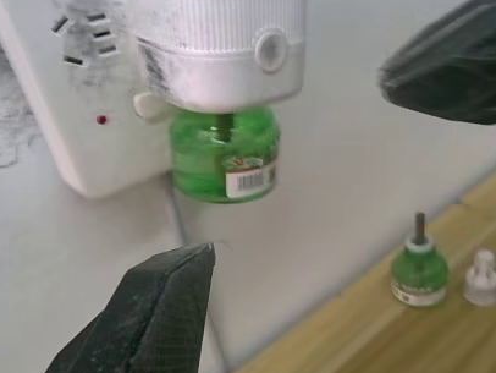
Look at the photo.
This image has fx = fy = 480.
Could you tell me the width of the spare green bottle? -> 4.1 cm
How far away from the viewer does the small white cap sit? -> 36.7 cm
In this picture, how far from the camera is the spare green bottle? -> 36.9 cm
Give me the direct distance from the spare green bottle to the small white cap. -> 4.9 cm
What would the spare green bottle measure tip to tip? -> 7.2 cm
